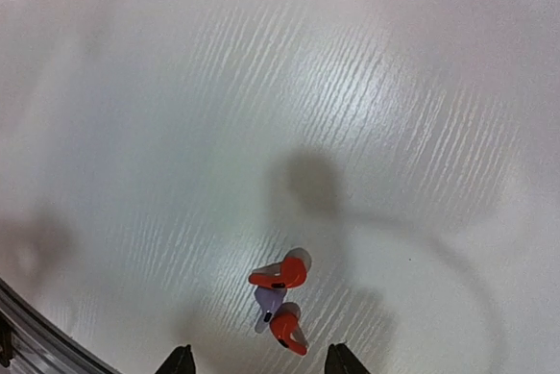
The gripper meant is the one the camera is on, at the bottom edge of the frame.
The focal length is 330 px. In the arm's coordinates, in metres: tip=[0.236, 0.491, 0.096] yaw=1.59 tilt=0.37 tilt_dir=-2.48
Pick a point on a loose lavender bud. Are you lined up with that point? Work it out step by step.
Loose lavender bud: pixel (266, 305)
Going straight down, the gripper lands at: (291, 274)
Offset right in the image ≈ -0.012 m
Offset up in the image ≈ -0.019 m
Image right, in the arm's axes = (cos(yaw), sin(yaw)) = (cos(1.59), sin(1.59)) = (-0.019, 1.000)
Image up, in the arm's axes = (-sin(yaw), cos(yaw)) = (-1.000, -0.019)
Move = offset right × image right + offset up × image up = -0.012 × (-0.019, 1.000) + (-0.019) × (-1.000, -0.019) = (0.019, -0.012) m
Goal = tip + move = (0.236, 0.491) + (0.019, -0.012) = (0.255, 0.479) m
Length of the move = √(0.019² + (-0.012)²) = 0.022 m
Lined up (within 0.02 m)? 0.022 ≥ 0.02, so no
